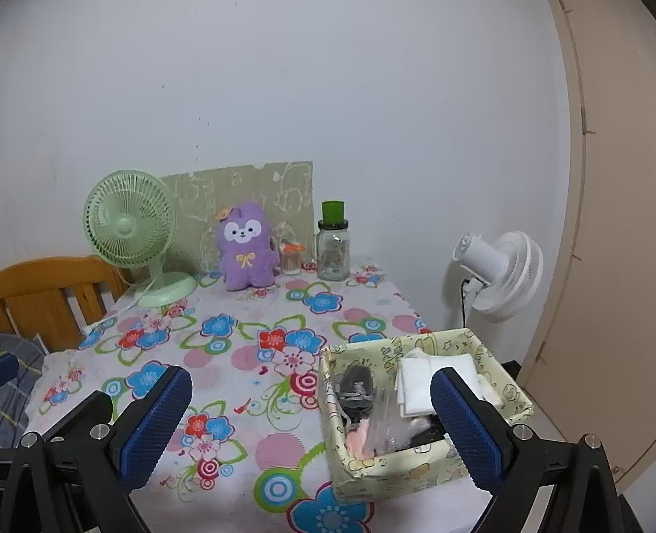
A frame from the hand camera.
Query: Pixel (420, 157) or the purple plush toy at (245, 247): which one is nearer the camera?
Result: purple plush toy at (245, 247)
Query: How far does the camera sit from the green desk fan at (131, 228), in meters? Just the number.
Result: 0.485
Query: which is nearer, the white floor fan at (499, 275) or the yellow patterned fabric box at (502, 391)
Result: yellow patterned fabric box
Query: If I'm looking through this camera, how far away is the flowered tablecloth at (237, 341), in meters? Just the number.
Result: 0.486
Query: What's the as-the-crow-flies distance from the green desk fan at (131, 228) to the green lid at (333, 213), in meters? Just the number.
Result: 0.443
Query: Can you tell me which is farther away, pixel (468, 81) or pixel (148, 361)?
Result: pixel (468, 81)
Query: Report the depth value at the green lid at (333, 213). [meters] Just the number.
Result: 0.662
Query: Estimate the extra distance from the camera to pixel (176, 243) compared with pixel (186, 391). [meters] Just the number.
Result: 0.645
